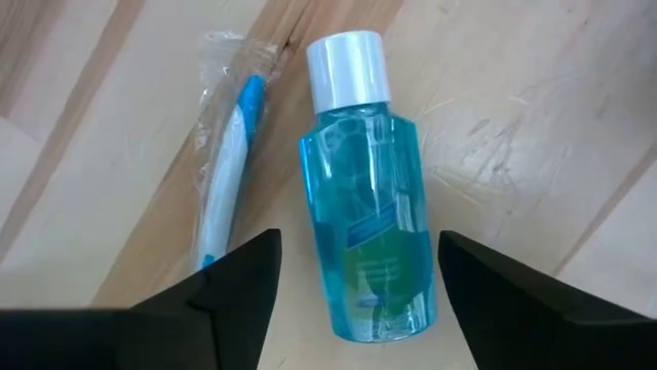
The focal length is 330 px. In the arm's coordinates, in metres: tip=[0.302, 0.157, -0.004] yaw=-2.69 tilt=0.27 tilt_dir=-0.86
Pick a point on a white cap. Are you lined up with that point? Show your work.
White cap: at (349, 72)
Going straight down, the gripper lands at: (361, 243)
Offset right in the picture ~ -0.004 m
Offset up in the picture ~ 0.051 m
Picture right, in the arm's axes = (cos(yaw), sin(yaw)) = (cos(-2.69), sin(-2.69)) = (-0.900, -0.436)
Picture up, in the arm's axes = (-sin(yaw), cos(yaw)) = (0.436, -0.900)
Move = offset right * picture right + offset up * picture up = -0.004 * (-0.900, -0.436) + 0.051 * (0.436, -0.900) = (0.026, -0.044) m
Goal = tip + move = (0.302, 0.157) + (0.026, -0.044) = (0.328, 0.113) m
Length of the move = sqrt(0.026**2 + (-0.044)**2) = 0.051 m
Lined up (within 0.02 m)? 0.051 >= 0.02, so no
